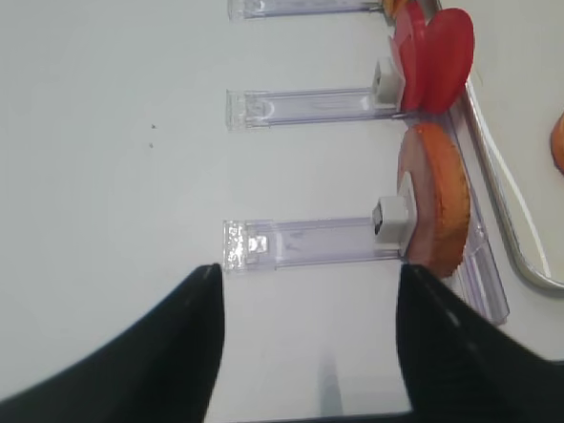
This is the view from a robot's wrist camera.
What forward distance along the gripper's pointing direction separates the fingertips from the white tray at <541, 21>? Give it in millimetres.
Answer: ~373mm
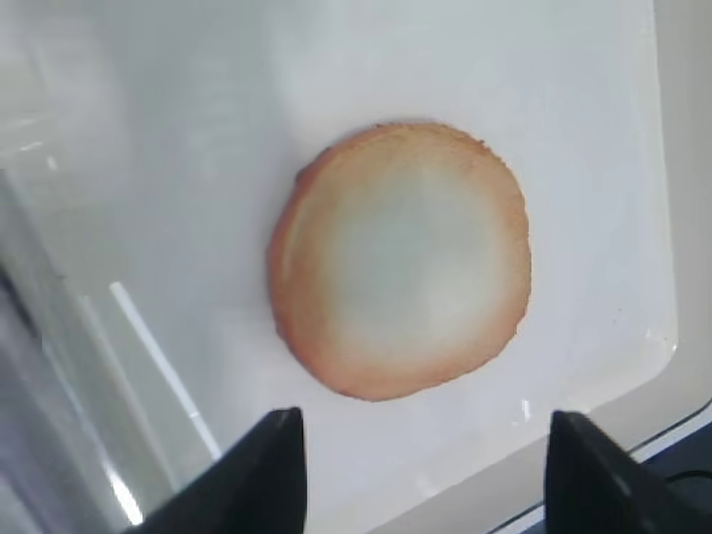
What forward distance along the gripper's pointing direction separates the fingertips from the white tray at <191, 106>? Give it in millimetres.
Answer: ~94mm
